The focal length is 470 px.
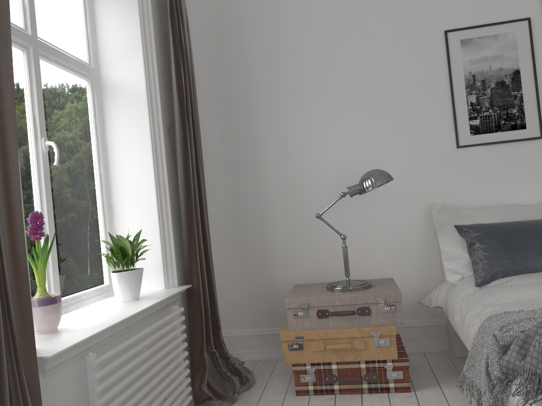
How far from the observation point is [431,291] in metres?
3.22

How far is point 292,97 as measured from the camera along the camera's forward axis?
134 inches

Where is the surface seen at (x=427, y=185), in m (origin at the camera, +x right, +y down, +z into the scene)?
(1.08, -0.12, 3.23)

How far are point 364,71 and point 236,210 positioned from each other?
135 centimetres

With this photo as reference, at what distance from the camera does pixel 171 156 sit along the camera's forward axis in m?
2.88

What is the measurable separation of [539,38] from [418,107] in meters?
0.89

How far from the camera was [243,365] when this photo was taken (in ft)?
10.7

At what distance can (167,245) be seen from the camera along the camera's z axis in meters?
2.72

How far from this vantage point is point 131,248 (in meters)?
2.41

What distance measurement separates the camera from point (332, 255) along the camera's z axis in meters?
3.34

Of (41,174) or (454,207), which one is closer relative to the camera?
(41,174)

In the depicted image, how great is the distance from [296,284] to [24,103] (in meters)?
2.08

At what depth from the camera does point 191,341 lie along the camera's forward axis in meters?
2.73

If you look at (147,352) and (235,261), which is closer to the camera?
(147,352)

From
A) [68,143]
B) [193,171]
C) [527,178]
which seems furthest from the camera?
[527,178]

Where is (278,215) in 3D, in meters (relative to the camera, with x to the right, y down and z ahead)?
(0.05, 0.09, 3.41)

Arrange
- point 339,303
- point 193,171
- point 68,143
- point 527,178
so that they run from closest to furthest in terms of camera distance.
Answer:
point 68,143
point 339,303
point 193,171
point 527,178

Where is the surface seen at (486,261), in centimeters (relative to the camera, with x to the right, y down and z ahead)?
(117, 32, 255)

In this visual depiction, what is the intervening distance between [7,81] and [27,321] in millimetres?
705

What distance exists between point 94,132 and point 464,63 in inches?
96.1

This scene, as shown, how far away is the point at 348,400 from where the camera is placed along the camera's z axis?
254 cm

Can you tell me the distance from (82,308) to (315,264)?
164cm
